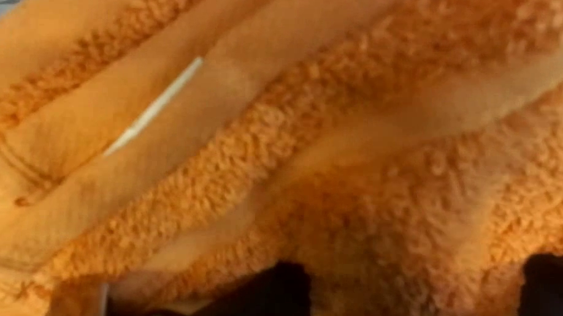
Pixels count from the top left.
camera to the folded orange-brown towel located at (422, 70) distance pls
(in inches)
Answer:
about 3.9 inches
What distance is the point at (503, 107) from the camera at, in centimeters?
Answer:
about 9.5 centimeters
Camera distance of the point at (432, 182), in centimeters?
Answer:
about 10.1 centimeters
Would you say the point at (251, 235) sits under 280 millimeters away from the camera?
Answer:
yes
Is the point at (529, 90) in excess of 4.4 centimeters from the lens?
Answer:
yes
